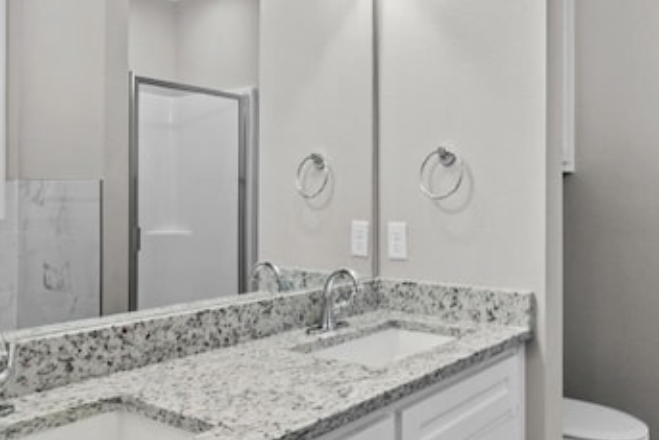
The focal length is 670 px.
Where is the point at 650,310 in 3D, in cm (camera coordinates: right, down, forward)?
(130, 36, 253)

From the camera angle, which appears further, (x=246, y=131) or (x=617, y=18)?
(x=617, y=18)

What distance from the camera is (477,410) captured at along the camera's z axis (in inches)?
61.4

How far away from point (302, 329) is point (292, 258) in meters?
0.22

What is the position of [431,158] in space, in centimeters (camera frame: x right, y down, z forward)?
(31, -18, 203)

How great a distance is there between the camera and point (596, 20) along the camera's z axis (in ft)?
8.86

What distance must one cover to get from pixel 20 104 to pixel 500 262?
3.97ft

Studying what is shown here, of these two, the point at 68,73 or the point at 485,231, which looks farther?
the point at 485,231

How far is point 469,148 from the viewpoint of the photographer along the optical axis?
1930 millimetres

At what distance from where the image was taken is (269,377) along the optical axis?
4.58 ft

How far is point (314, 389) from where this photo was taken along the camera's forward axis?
1.29 metres

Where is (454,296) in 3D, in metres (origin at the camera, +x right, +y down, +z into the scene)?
(0.38, 0.23, 1.96)

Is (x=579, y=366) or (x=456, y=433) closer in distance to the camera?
(x=456, y=433)

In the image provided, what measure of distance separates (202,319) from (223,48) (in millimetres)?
689

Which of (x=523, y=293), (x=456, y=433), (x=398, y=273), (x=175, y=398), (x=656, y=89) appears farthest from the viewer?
(x=656, y=89)

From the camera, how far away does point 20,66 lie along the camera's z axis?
137 cm

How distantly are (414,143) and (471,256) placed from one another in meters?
0.40

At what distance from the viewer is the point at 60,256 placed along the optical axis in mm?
1447

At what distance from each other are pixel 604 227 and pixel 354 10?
137 centimetres

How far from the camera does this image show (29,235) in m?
1.41

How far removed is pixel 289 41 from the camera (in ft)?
6.60

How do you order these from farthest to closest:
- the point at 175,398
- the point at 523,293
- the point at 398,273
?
the point at 398,273 → the point at 523,293 → the point at 175,398

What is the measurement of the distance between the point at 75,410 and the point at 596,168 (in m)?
2.22
